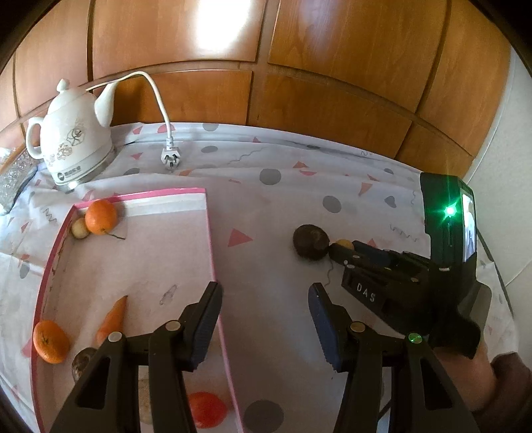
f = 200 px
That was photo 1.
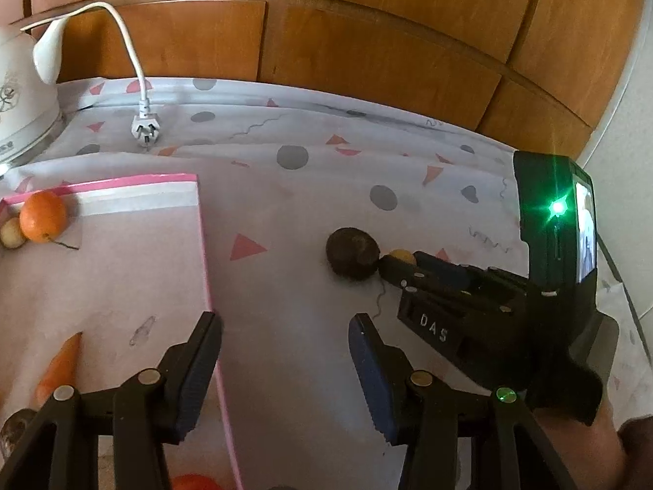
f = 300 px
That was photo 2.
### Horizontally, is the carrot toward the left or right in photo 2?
left

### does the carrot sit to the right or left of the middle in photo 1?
left

